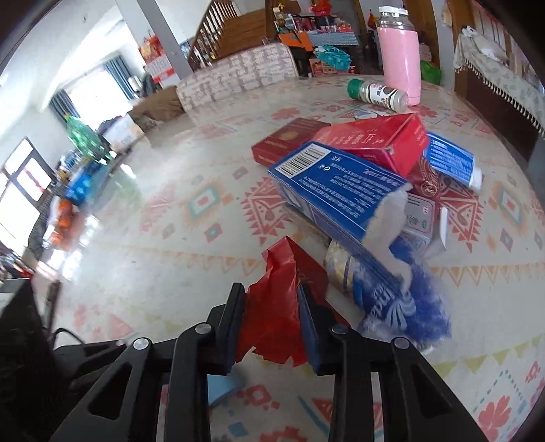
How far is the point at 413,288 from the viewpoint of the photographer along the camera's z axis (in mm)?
86

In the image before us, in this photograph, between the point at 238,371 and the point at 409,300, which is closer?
the point at 409,300

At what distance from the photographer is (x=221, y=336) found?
0.074m

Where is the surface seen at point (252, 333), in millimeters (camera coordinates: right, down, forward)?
(-9, 52, 101)

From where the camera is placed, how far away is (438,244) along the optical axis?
0.314ft

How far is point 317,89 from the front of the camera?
1.209 ft

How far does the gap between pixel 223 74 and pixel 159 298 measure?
26.26 inches

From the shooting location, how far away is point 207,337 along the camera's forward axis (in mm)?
71

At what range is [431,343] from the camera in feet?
0.248

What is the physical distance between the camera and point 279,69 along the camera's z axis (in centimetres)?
48.6

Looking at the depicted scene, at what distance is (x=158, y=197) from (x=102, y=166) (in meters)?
0.502

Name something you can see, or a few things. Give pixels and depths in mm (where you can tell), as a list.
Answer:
- blue box (337, 197): 102 mm
- dark red packet (286, 139): 222 mm
- pink flask (400, 54)
- blue wrapper (402, 303): 87 mm
- red box (378, 141): 99 mm
- red plastic bag (276, 303): 112 mm

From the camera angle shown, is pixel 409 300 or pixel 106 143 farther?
pixel 106 143

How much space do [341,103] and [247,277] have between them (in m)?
0.331

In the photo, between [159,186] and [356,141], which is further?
[159,186]

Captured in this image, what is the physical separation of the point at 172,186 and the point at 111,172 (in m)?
0.462

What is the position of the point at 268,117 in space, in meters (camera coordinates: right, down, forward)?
(0.000, -0.212, 0.337)

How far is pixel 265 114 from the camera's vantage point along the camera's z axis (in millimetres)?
348
